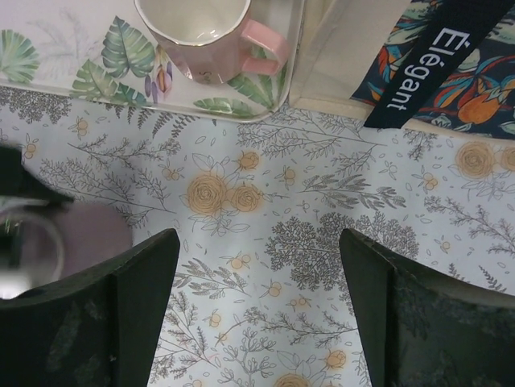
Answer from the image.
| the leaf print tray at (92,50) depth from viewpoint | 331 millimeters. |
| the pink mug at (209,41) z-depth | 215 millimeters. |
